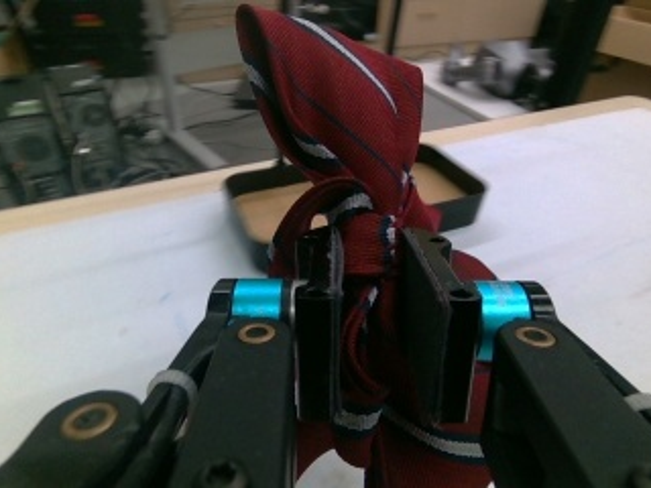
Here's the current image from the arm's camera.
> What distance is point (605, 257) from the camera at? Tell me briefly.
Depth: 34.1 centimeters.
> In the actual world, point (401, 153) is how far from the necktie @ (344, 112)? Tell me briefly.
About 2.3 centimeters, straight-line.
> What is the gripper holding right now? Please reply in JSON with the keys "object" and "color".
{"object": "striped necktie", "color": "dark red"}
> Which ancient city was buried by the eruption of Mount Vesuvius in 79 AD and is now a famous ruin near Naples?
The Roman city of Pompeii was buried by that eruption.
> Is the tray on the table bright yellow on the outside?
No, it's black.
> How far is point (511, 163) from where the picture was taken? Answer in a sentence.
It's about 46.0 centimeters away.
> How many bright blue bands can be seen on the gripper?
There are two bright blue bands on the gripper.
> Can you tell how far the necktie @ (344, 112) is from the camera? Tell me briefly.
11.2 centimeters from the camera.
